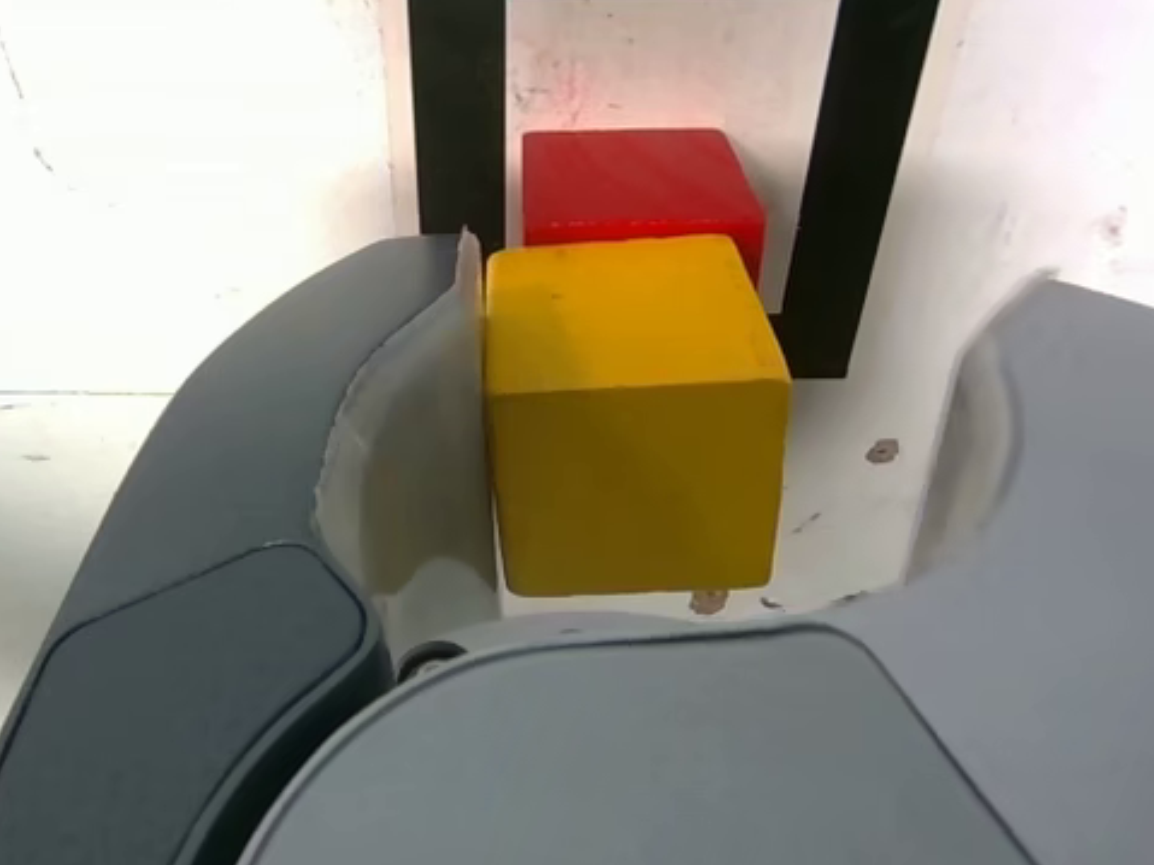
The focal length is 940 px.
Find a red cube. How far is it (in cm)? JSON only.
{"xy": [642, 193], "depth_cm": 16.3}
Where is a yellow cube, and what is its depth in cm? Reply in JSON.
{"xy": [632, 408], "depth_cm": 12.3}
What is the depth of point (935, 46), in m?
0.175
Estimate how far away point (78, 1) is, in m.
0.174
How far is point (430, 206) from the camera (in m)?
0.196
